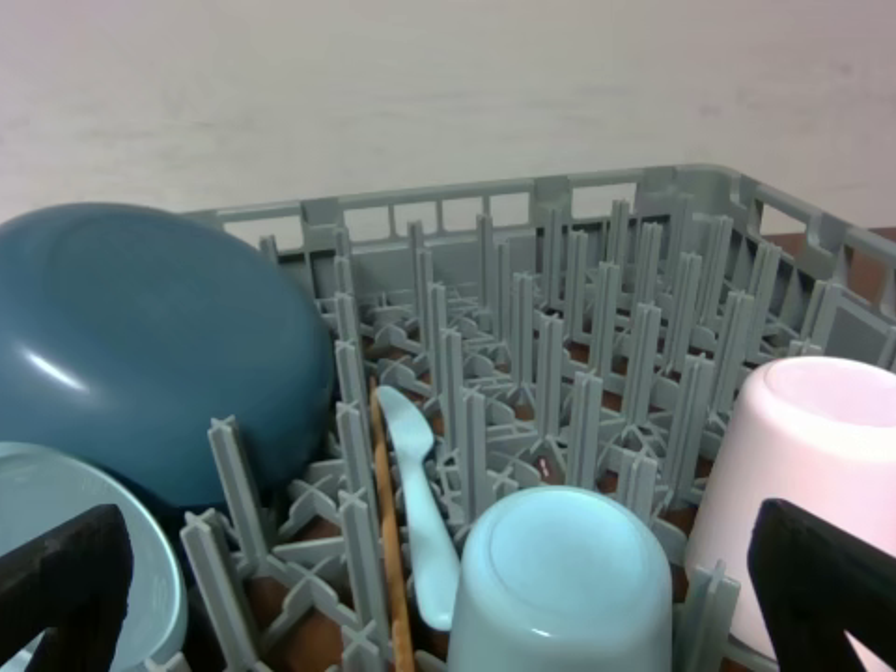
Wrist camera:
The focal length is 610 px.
**Give me the side offset to the chopstick at pixel (383, 458), measured from the fingertips. A rough figure will do.**
left 3 cm

**What is the distance that the fingertips are from the pink cup at pixel (835, 447)? A rough figure will do.**
14 cm

**How far ahead along the tool axis is the chopstick at pixel (383, 458) from the TCP? A rough figure will do.**
20 cm

